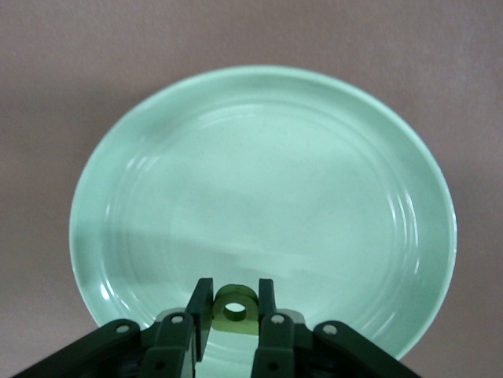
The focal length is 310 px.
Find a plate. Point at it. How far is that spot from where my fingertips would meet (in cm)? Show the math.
Where the fingertips would meet: pixel (234, 307), depth ≈ 16.4 cm
Plate: pixel (259, 174), depth ≈ 16.5 cm
Forward = object depth − fingertip depth = 16.5 − 16.4 = 0.1 cm
Right of the fingertips ≈ 1.3 cm
Down from the fingertips ≈ -7.2 cm
Distance = √(forward² + right² + down²) = √(0.1² + 1.3² + (-7.2)²) = 7.3 cm
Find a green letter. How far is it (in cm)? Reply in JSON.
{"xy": [234, 309], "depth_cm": 16.4}
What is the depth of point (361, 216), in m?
0.171
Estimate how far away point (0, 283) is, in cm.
19.9
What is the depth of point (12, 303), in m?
0.204
